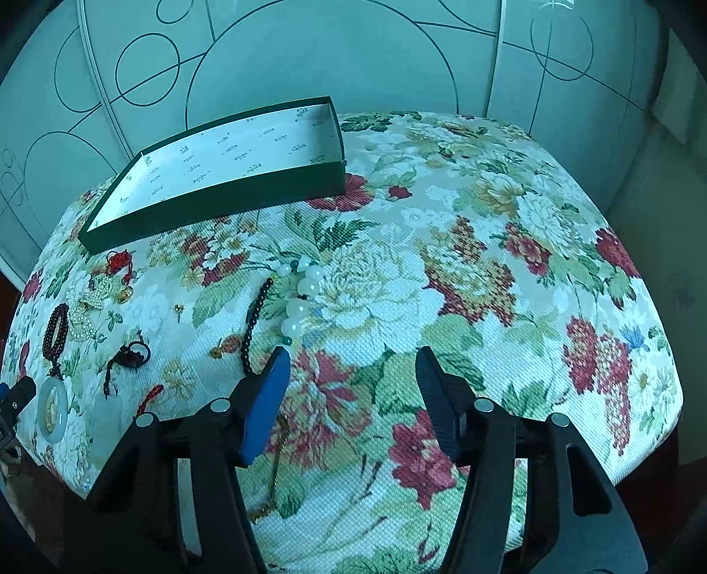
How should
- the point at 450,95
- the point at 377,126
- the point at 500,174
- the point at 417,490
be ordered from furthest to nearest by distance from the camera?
the point at 450,95
the point at 377,126
the point at 500,174
the point at 417,490

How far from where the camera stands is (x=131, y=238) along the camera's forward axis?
0.221 m

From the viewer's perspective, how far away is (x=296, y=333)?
6.26 inches

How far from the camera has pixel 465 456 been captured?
61 mm

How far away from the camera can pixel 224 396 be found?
0.138 meters

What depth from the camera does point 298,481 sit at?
111 millimetres

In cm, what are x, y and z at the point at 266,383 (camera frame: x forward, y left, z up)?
(8.9, 3.1, -3.5)

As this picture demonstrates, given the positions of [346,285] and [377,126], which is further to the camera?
[377,126]

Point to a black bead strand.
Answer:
(249, 330)

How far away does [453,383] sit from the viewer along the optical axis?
3.32 inches

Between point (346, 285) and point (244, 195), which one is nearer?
point (346, 285)

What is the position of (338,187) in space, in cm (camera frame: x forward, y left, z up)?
(22.6, 1.3, 8.4)

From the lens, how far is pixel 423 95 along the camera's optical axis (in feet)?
1.229

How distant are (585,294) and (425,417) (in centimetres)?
16.9

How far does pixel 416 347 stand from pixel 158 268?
0.223 m

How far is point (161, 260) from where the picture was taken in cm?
20.6

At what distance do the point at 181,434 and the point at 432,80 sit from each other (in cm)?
52.1

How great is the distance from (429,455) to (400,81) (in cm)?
48.8
